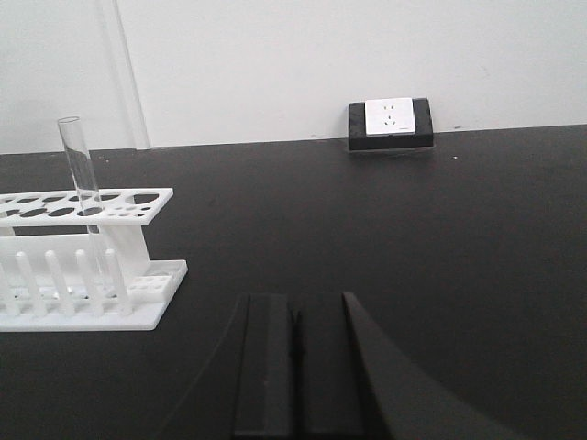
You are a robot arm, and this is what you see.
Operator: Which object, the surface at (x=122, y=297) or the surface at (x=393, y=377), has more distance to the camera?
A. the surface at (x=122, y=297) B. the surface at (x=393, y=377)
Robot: A
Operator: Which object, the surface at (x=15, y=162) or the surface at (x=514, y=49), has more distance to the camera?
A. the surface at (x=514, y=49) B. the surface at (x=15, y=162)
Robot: B
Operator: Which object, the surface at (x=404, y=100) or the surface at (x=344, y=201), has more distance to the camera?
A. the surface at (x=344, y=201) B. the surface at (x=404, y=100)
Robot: B
